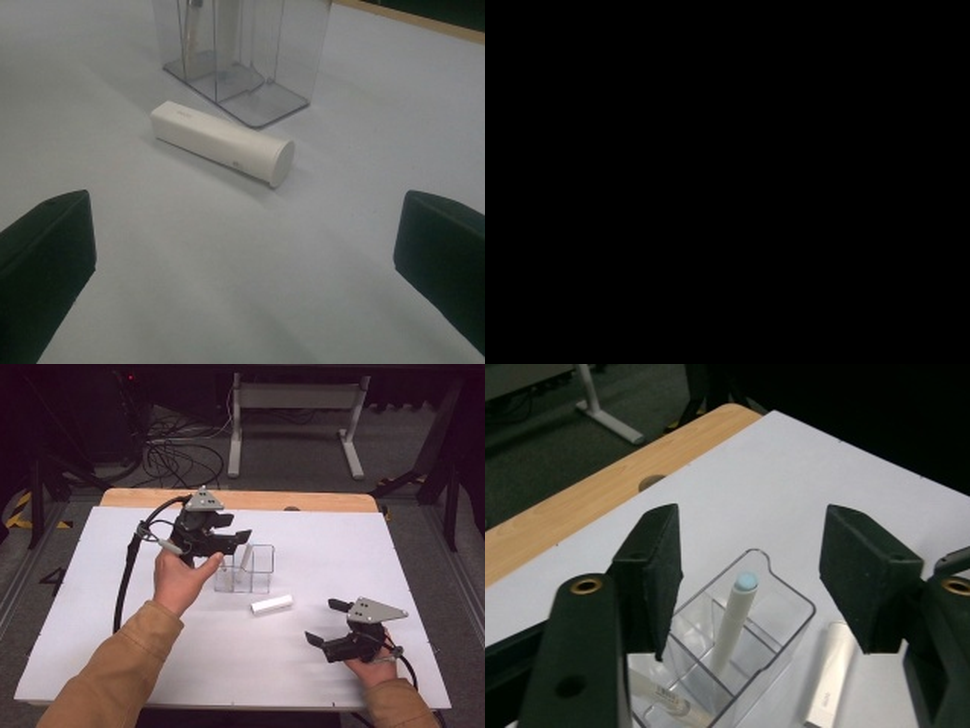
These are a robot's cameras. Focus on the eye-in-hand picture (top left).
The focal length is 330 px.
Planning a pinch grasp: is the tube near [221, 140] narrower than the 2 inches finger gap? Return JSON.
=> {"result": true}
How long is the tube near [221, 140], as best you can tell? (in inches) Return JSON.
=> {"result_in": 3.5}
Looking at this photo, what's the depth of the tube near [221, 140]? (in inches) Return JSON.
=> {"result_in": 7.2}
